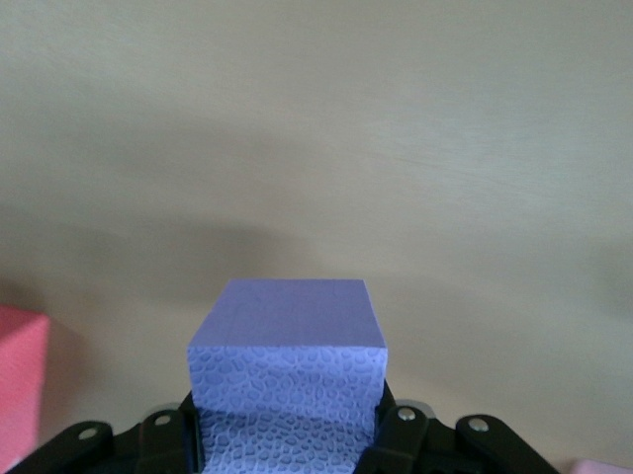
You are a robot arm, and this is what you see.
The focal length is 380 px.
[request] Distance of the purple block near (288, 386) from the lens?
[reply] I'd estimate 0.120 m.
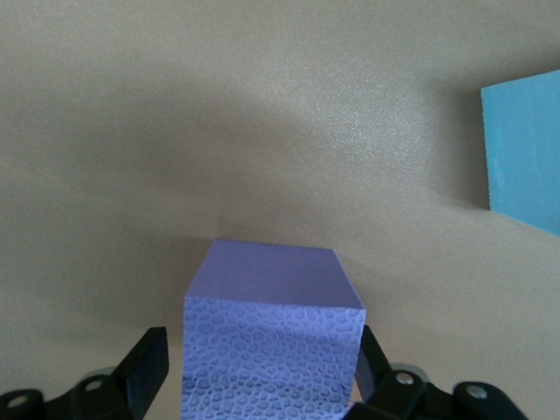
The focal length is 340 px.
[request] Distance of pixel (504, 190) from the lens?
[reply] I'd estimate 0.145 m.
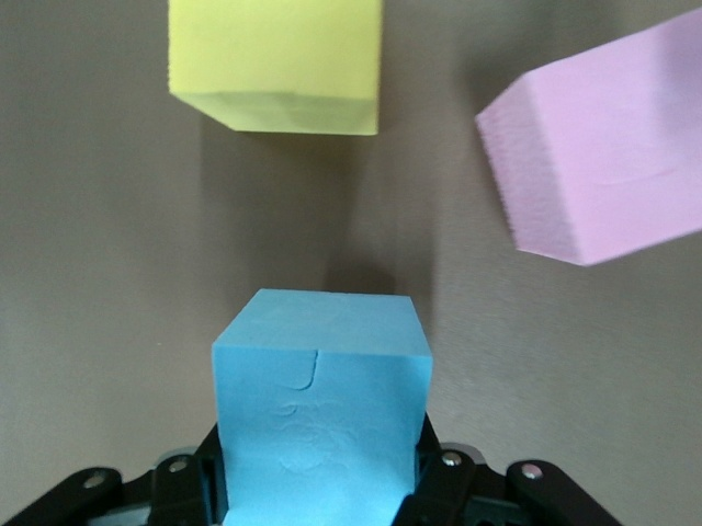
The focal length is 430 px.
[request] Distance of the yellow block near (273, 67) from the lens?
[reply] I'd estimate 0.121 m.
